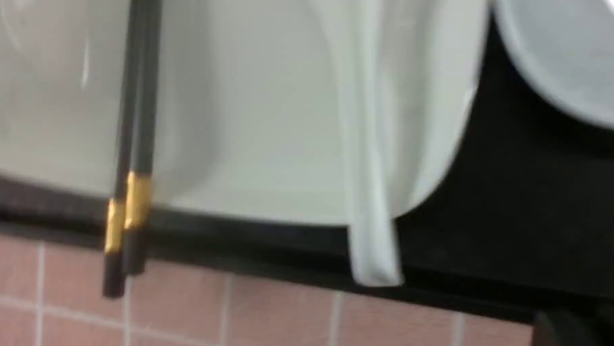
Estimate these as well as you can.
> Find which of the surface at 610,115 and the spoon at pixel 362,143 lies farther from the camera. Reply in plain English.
The more distant is the spoon at pixel 362,143.
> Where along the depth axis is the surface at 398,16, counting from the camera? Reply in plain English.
It's about 227 mm away.
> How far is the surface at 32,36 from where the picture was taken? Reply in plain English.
About 285 mm.
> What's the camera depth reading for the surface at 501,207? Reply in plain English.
Its depth is about 220 mm.
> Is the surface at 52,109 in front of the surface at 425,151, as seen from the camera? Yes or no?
No.
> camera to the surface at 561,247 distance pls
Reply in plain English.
Estimated at 213 mm.
